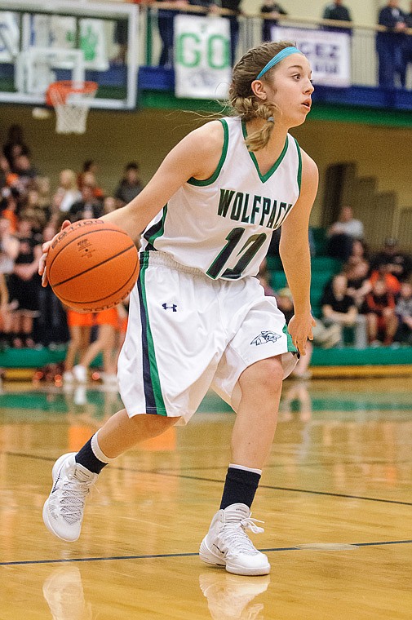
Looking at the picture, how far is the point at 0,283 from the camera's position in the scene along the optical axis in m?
13.3

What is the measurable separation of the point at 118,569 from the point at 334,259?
1567cm

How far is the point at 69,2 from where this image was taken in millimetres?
14617

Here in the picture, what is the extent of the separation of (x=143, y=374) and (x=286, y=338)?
0.50 metres

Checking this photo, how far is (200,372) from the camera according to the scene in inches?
140

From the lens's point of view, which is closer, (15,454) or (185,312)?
(185,312)

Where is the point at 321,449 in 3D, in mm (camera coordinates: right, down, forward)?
(715, 869, 6777)

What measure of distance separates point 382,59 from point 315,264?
375 cm

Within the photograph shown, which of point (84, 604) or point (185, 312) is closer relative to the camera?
point (84, 604)

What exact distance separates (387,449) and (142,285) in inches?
139

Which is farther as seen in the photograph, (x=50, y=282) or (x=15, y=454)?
(x=15, y=454)

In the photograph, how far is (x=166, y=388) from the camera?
3.52 meters

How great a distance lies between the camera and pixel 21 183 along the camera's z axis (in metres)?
14.9

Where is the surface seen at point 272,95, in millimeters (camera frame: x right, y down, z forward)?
(228, -729, 3713)

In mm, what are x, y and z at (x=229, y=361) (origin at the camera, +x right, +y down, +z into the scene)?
(79, 173, 3650)

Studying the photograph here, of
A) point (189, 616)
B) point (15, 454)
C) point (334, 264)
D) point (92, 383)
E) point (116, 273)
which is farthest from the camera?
point (334, 264)

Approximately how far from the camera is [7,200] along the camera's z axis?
1434 centimetres

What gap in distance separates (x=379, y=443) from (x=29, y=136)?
13196 mm

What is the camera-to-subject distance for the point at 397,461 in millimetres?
6230

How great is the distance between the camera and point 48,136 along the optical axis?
1922cm

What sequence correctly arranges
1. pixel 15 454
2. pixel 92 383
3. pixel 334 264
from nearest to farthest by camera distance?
1. pixel 15 454
2. pixel 92 383
3. pixel 334 264

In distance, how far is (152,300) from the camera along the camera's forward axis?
12.0 feet

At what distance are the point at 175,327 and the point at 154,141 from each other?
17.0 metres
